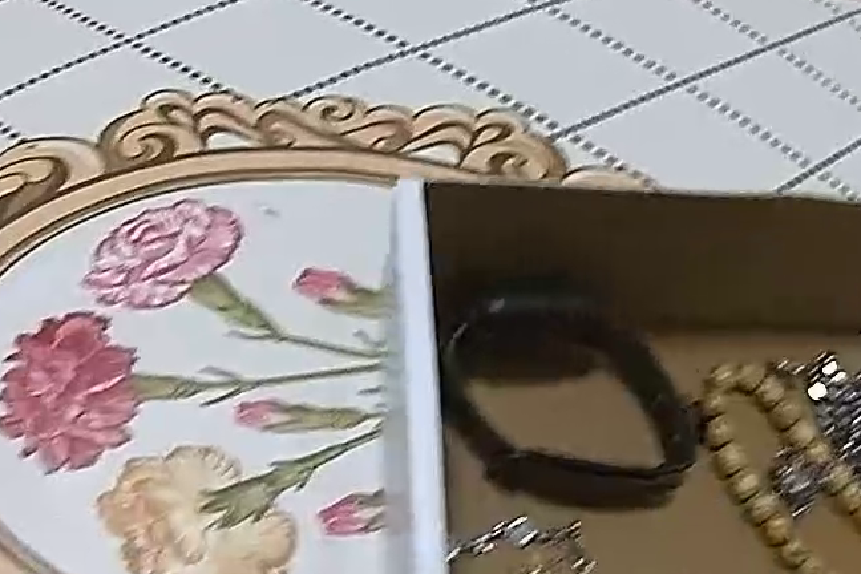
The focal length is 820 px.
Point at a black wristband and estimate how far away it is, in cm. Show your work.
Pixel: (514, 318)
Opposite edges: (504, 488), (624, 327)
Span in pixels = √((624 - 504)² + (488 - 327)²) = 201 px
True span ≈ 5.5 cm
Depth = focal length × true span / span in pixels = 820 × 5.5 / 201 = 22.4 cm
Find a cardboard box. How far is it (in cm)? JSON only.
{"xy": [720, 277], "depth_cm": 20.4}
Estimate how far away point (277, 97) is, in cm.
27.3
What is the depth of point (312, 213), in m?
0.25
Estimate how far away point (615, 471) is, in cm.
19.6
